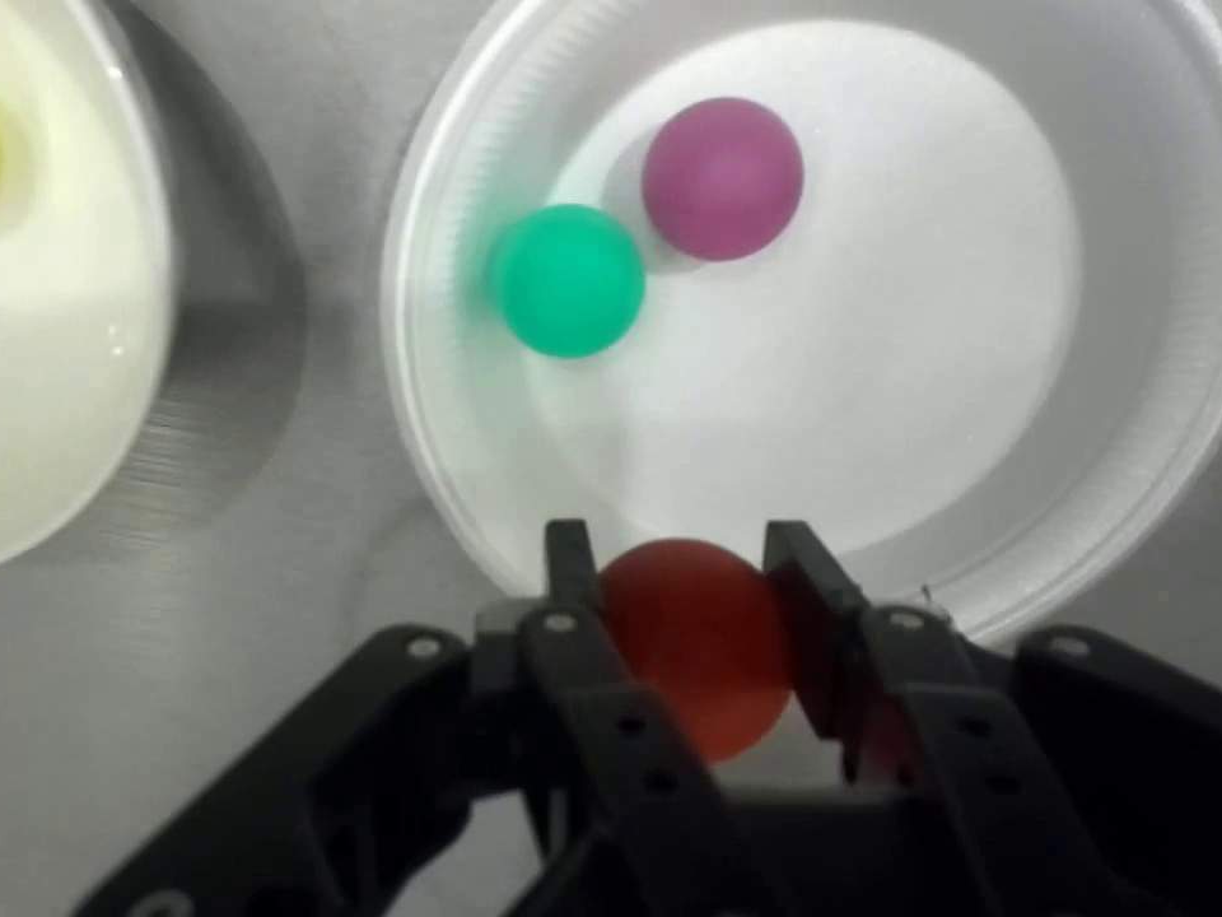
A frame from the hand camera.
Question: Ignore everything else; how wide is the purple ball seen at column 726, row 154? Tell me briefly.
Answer: Something like 38 mm.

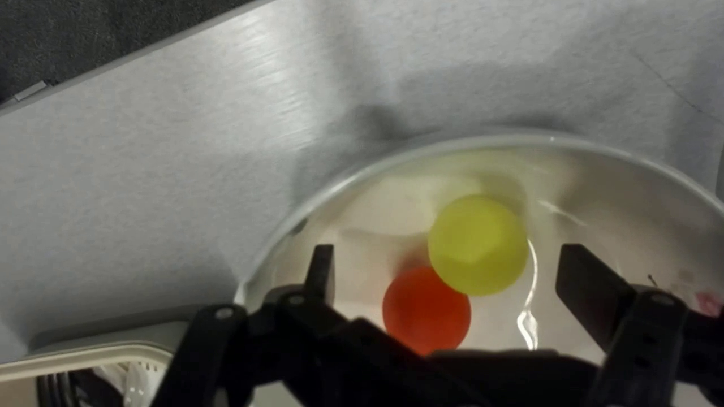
Question: Ignore everything else; how wide is the yellow ball? Tell me briefly.
Answer: Something like 42 mm.

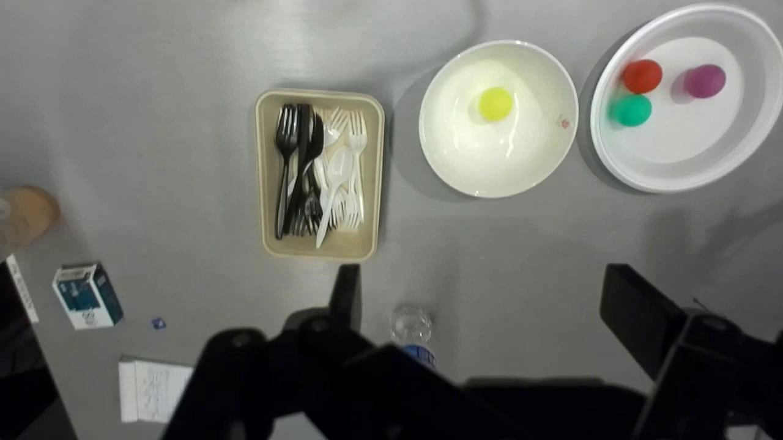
Question: Ignore everything else; how wide is the white bowl seen at column 490, row 157? Tell me briefly.
Answer: Something like 178 mm.

